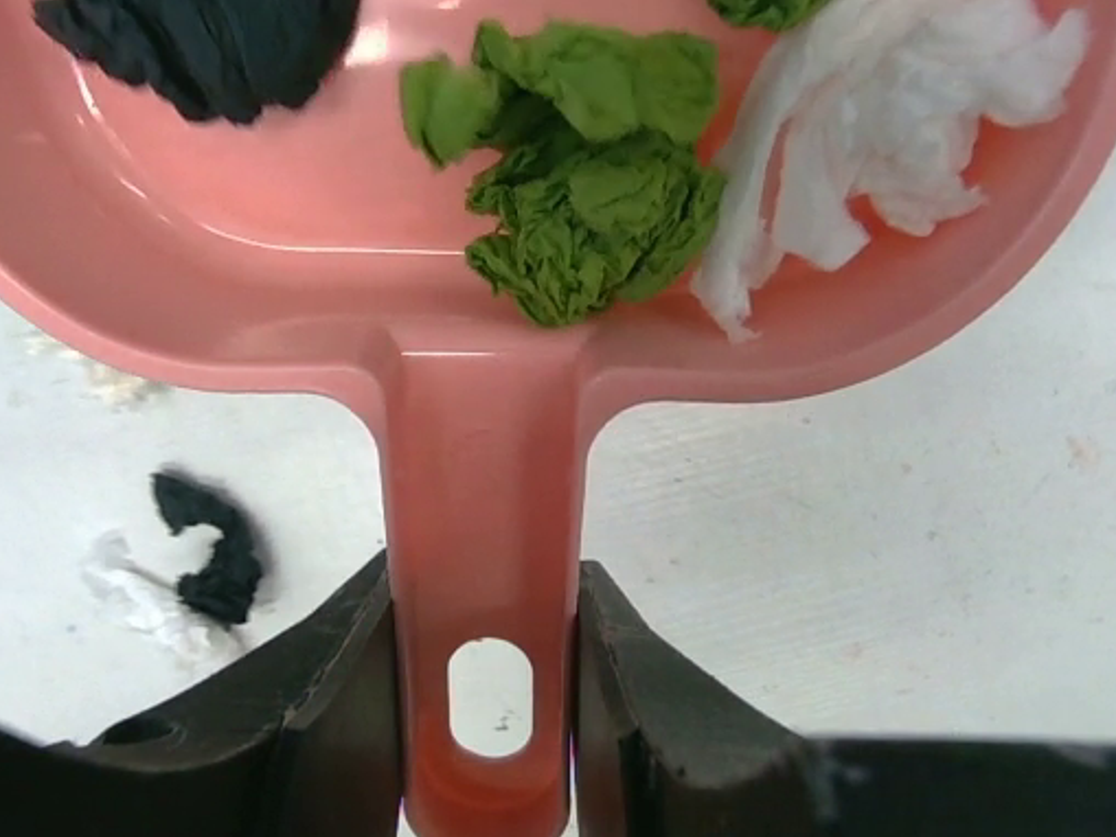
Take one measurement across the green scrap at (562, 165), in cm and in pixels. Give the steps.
Real span ~ 3.5 cm
Edge pixels: (556, 22), (570, 324)
Span in pixels = sqrt((570 - 556)**2 + (324 - 22)**2) = 302 px
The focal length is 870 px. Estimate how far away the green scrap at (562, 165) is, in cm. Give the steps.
Distance = focal length * real span / span in pixels = 870 * 3.5 / 302 = 10.1 cm
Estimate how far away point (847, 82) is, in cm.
10.0
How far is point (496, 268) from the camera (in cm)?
10.9
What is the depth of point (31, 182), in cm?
10.9
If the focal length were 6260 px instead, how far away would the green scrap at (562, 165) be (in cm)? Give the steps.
Distance = focal length * real span / span in pixels = 6260 * 3.5 / 302 = 72.5 cm
